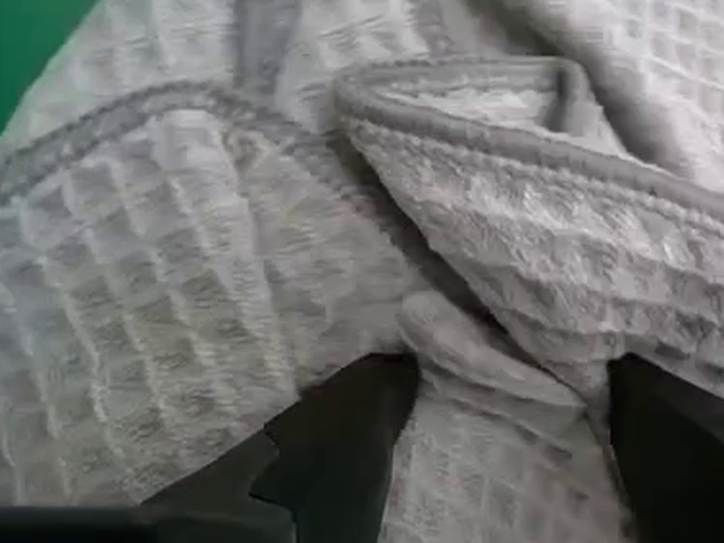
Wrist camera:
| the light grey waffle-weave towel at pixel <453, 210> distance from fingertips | 3 cm |
